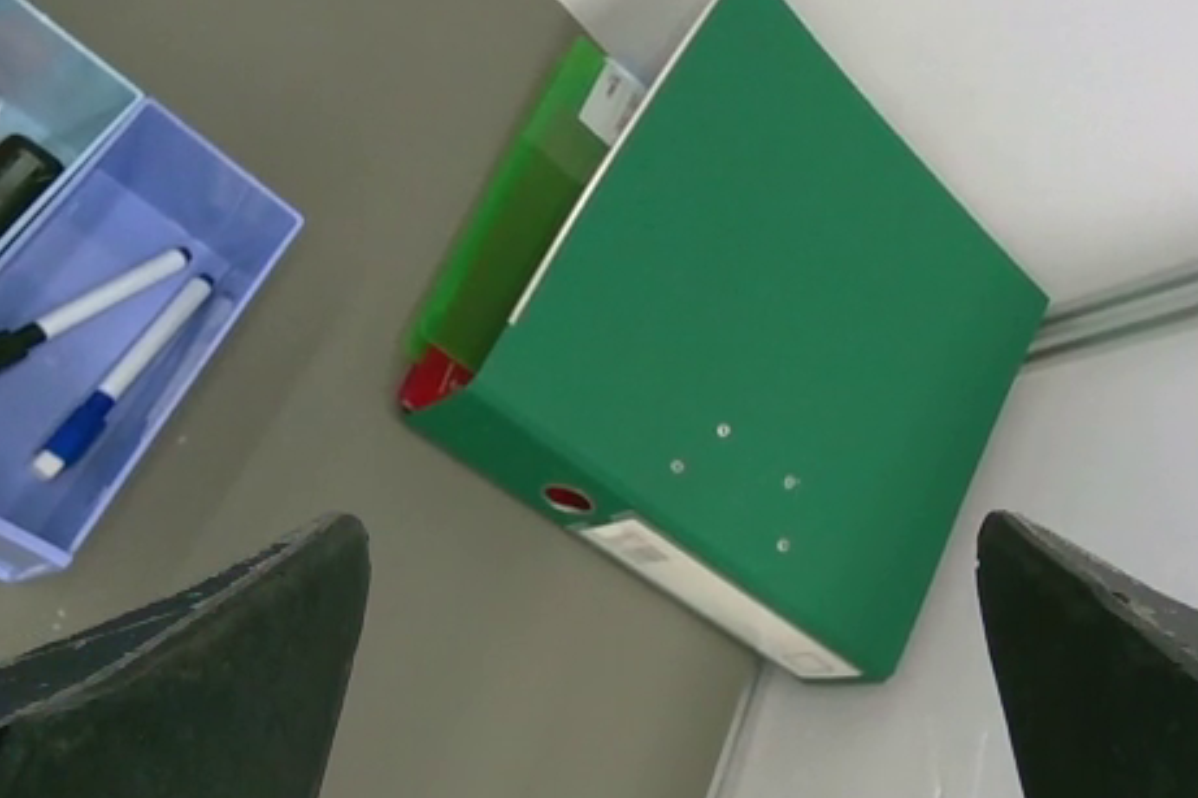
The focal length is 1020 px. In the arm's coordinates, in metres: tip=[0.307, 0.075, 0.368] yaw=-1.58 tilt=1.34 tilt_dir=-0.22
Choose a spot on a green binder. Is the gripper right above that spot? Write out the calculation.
Green binder: at (744, 378)
Where the gripper would land: (62, 693)
Gap right in the image ≈ 0.265 m
Gap up in the image ≈ 0.175 m
Image right, in the arm's axes = (cos(yaw), sin(yaw)) = (cos(-1.58), sin(-1.58)) = (-0.009, -1.000)
Image up, in the arm's axes = (-sin(yaw), cos(yaw)) = (1.000, -0.009)
Move = gap right × image right + gap up × image up = 0.265 × (-0.009, -1.000) + 0.175 × (1.000, -0.009) = (0.173, -0.267) m
Goal = tip + move = (0.307, 0.075) + (0.173, -0.267) = (0.480, -0.192) m
Length of the move = √(0.173² + (-0.267)²) = 0.318 m
Lined up (within 0.02 m)? 0.318 ≥ 0.02, so no
